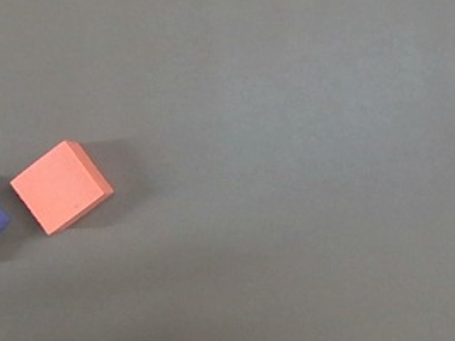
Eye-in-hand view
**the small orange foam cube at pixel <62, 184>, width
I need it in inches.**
2.7

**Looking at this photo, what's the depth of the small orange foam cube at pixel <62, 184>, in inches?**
22.9

